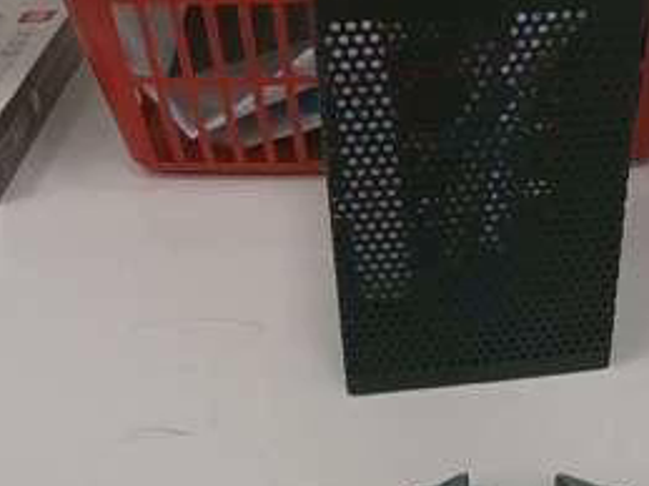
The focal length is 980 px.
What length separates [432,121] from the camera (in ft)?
0.73

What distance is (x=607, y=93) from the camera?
0.22 metres

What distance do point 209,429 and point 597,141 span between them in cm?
12.3

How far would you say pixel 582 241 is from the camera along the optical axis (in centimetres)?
23.9

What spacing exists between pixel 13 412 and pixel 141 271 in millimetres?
67

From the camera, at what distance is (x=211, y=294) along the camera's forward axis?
0.31 meters

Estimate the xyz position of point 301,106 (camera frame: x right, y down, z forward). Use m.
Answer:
(-0.007, -0.048, 0.350)

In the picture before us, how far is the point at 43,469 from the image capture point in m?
0.25

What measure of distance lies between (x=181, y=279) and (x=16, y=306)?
4.9cm

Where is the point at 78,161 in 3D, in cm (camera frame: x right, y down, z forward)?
(-9.2, -3.1, 39.2)

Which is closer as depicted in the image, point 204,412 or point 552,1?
point 552,1

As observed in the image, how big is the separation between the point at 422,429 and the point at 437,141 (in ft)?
0.25

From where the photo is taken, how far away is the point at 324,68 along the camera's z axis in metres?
0.22

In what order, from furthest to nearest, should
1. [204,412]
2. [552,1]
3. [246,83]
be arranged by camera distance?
[246,83]
[204,412]
[552,1]

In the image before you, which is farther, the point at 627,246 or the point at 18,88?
the point at 18,88

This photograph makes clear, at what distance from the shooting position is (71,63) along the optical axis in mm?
464

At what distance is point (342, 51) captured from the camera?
0.21m
